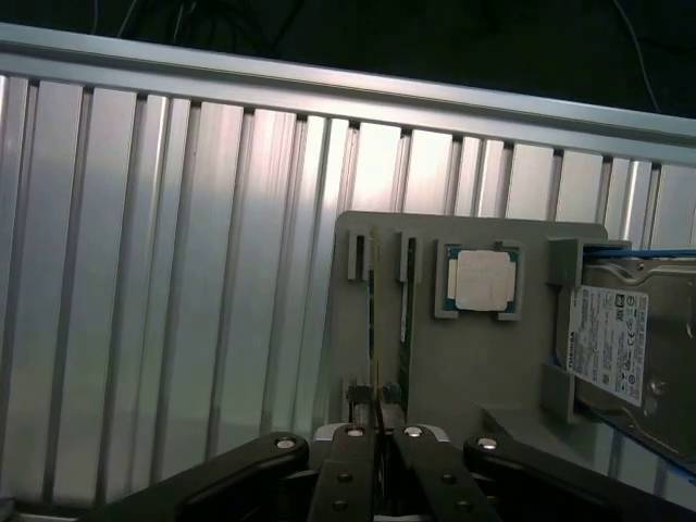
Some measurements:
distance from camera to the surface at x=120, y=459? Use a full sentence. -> The surface at x=120, y=459 appears at a camera distance of 32.1 cm.
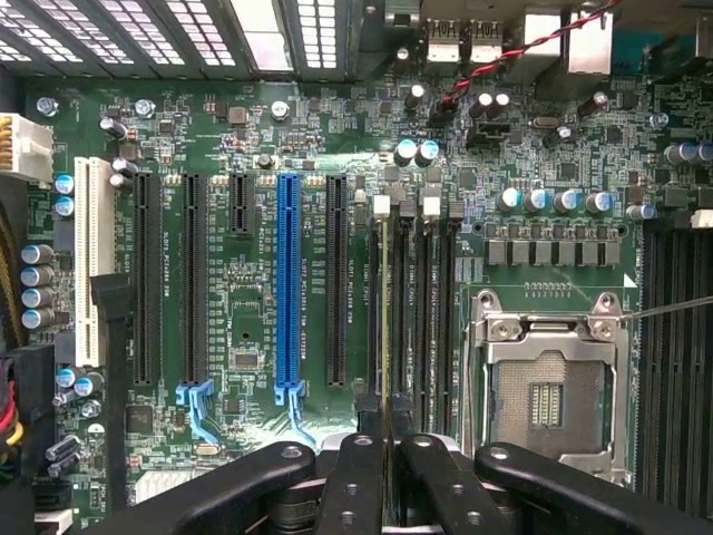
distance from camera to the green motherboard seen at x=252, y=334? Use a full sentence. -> The green motherboard seen at x=252, y=334 appears at a camera distance of 19.5 cm.
